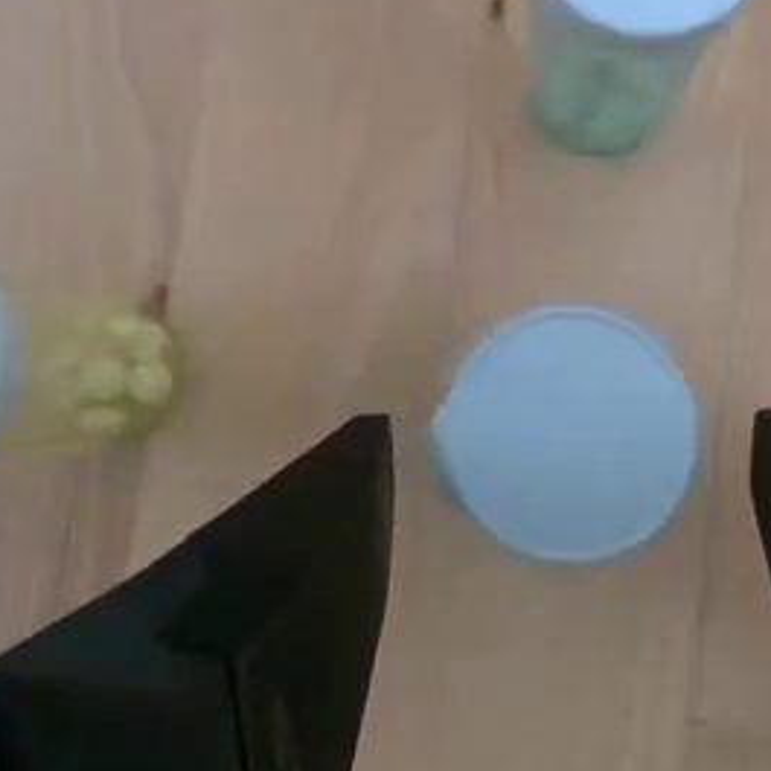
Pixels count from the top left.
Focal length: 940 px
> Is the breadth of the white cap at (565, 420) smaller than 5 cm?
yes
